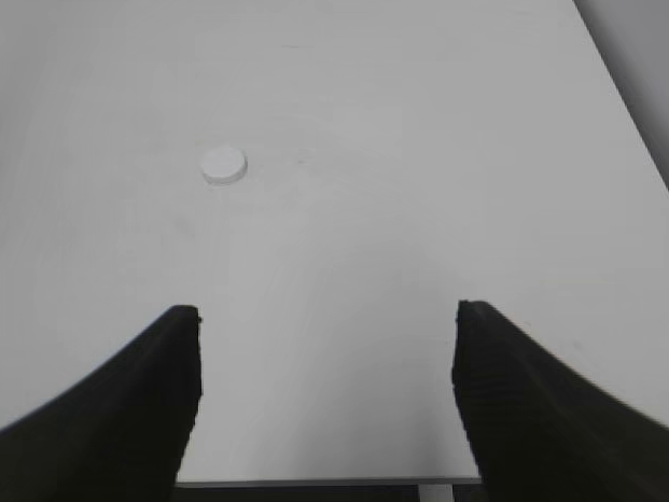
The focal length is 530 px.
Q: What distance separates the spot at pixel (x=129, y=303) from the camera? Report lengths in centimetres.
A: Around 39.2 cm.
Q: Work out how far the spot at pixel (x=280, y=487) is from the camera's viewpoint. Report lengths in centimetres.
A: Approximately 32.6 cm.
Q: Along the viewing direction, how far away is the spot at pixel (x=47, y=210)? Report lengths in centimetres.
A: Around 44.0 cm.
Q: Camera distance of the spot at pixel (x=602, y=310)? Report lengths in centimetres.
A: 38.8 cm, roughly.
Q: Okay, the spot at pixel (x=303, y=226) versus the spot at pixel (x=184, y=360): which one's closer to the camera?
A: the spot at pixel (x=184, y=360)
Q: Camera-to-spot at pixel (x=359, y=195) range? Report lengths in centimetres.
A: Depth: 44.9 cm.
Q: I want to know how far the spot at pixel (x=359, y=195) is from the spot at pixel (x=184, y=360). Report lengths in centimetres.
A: My estimate is 35.2 cm.
